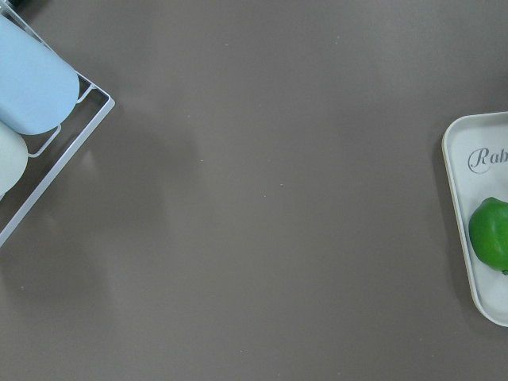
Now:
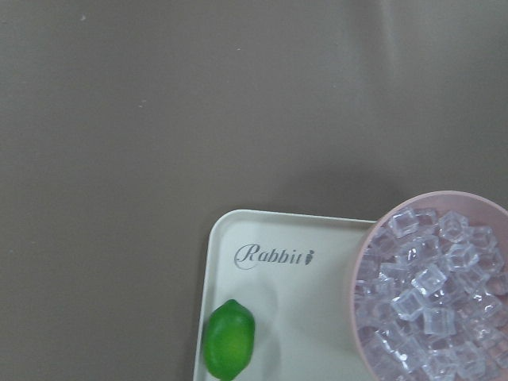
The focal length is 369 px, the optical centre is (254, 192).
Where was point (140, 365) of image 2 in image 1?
[411, 278]
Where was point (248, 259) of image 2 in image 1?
[481, 163]
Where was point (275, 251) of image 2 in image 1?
[504, 150]
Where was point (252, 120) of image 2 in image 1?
[443, 32]
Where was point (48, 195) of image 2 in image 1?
[282, 142]
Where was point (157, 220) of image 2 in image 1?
[385, 144]
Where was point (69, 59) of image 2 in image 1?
[260, 17]
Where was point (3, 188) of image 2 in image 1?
[241, 144]
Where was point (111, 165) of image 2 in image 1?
[328, 103]
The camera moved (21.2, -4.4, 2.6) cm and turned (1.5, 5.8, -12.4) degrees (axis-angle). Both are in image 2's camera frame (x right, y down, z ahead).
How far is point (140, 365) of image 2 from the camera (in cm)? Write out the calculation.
Match in image 1: (411, 278)
Lens distortion: small
With the camera's turn undone = (411, 278) rotated by (-1.5, -5.8, 12.4) degrees = (348, 312)
Disparity in x = 348 - 140 = 208 px
Pixels from centre = 348 - 254 = 94 px
Depth = (focal length * move right - pixels from centre * move ahead) / disparity = (369 * 21.2 - 94 * 2.6) / 208 = (7822.8 - 244.4) / 208 = 7578.4 / 208 = 36.4 cm
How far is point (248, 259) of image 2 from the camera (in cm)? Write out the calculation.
Match in image 1: (481, 163)
Lens distortion: small
With the camera's turn undone = (481, 163) rotated by (-1.5, -5.8, 12.4) degrees = (432, 217)
Disparity in x = 432 - 248 = 184 px
Pixels from centre = 432 - 254 = 178 px
Depth = (focal length * move right - pixels from centre * move ahead) / disparity = (369 * 21.2 - 178 * 2.6) / 184 = (7822.8 - 462.8) / 184 = 7360 / 184 = 40.0 cm
